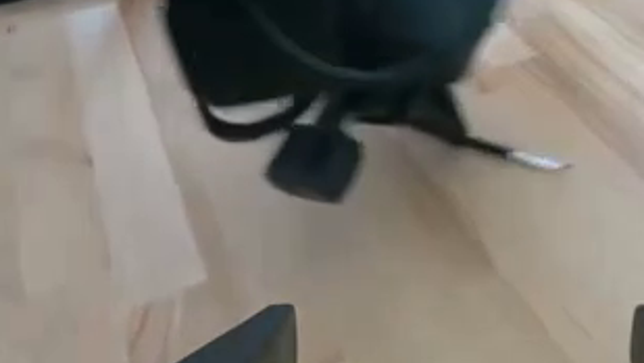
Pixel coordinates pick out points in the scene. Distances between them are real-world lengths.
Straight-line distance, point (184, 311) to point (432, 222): 14.1 cm.
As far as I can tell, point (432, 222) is 37.9 cm from the camera.
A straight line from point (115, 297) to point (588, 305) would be 24.5 cm long.
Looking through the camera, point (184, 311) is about 35.5 cm away.
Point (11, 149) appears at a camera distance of 48.5 cm.
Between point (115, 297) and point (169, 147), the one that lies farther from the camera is point (169, 147).
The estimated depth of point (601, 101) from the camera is 44.4 cm.
